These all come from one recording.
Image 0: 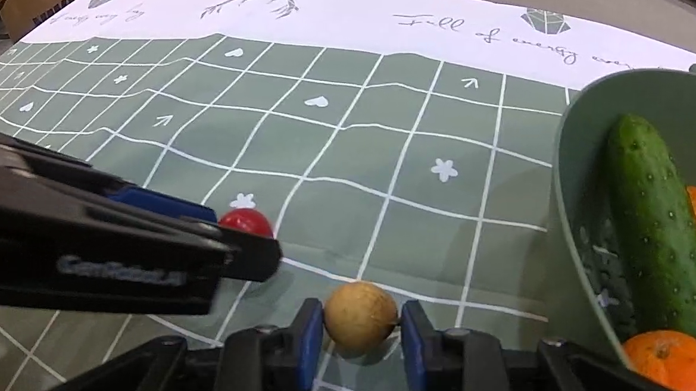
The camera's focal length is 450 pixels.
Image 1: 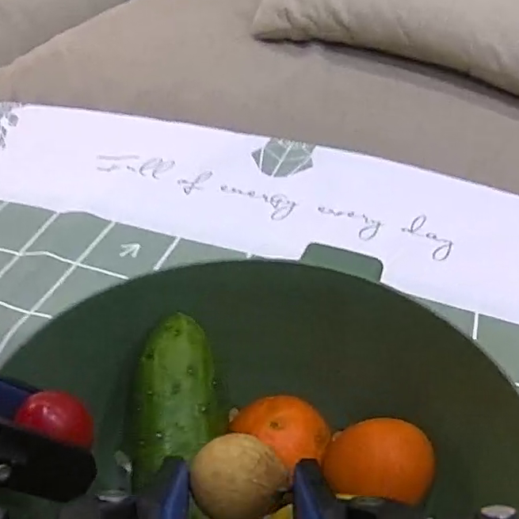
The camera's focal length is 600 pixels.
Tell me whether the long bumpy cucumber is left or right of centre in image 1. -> left
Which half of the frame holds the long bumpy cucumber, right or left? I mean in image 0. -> right
